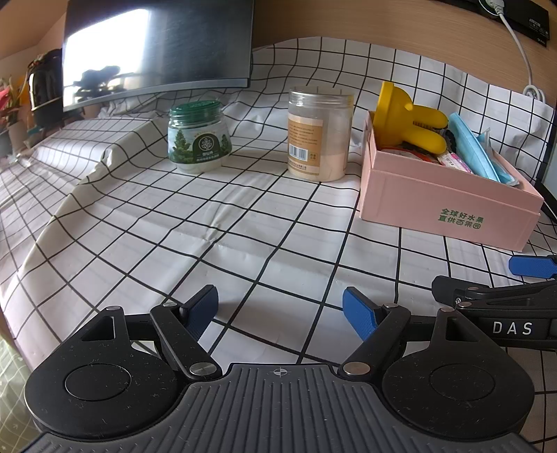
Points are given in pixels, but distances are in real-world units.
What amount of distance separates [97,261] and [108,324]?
0.117 m

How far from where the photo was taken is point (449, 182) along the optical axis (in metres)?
0.175

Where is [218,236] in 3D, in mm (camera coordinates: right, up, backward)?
(-44, -1, -189)

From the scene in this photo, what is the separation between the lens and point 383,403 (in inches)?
1.83

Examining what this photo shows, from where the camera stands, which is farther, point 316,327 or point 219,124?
point 219,124

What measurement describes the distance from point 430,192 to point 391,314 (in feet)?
0.458

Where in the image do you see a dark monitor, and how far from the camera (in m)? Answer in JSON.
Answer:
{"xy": [156, 45], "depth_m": 0.352}

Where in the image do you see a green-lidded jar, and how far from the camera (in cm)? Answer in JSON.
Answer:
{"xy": [198, 136], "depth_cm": 25.9}

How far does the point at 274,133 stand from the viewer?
377 mm

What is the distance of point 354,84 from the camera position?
37.6 cm

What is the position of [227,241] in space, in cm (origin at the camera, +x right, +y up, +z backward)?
(-3.7, -0.5, -18.5)

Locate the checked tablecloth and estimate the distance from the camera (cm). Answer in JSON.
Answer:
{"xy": [264, 222], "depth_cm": 20.6}

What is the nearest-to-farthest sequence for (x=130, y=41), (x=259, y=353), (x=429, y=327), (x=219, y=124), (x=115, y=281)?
1. (x=429, y=327)
2. (x=259, y=353)
3. (x=115, y=281)
4. (x=219, y=124)
5. (x=130, y=41)

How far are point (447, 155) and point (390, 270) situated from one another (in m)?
0.177

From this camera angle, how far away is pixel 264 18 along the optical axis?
37.5 centimetres

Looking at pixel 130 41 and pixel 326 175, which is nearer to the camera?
pixel 326 175

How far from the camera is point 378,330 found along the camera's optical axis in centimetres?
7.8

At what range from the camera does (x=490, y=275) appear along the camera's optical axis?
16.3 centimetres

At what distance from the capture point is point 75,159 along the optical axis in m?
0.307
